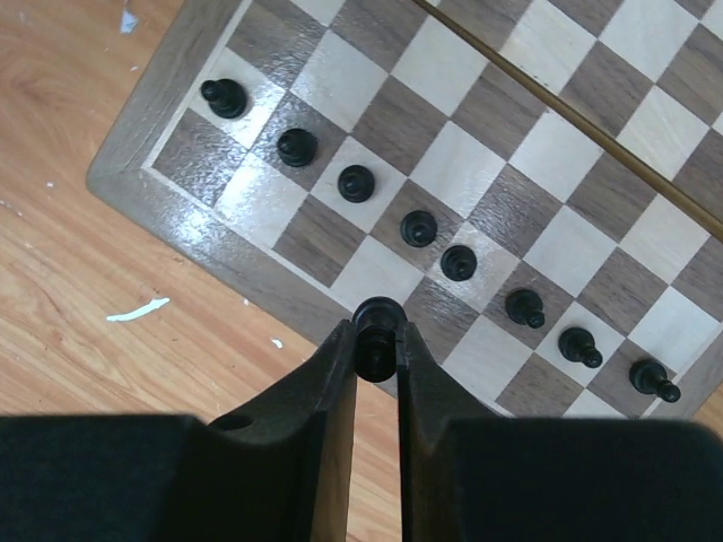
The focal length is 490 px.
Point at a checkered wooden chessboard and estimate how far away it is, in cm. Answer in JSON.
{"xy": [354, 70], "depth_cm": 19.9}
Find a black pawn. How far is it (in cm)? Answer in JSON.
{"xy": [646, 373], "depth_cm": 21.6}
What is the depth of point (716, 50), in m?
0.198
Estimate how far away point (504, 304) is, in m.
0.217
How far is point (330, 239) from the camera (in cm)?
21.2
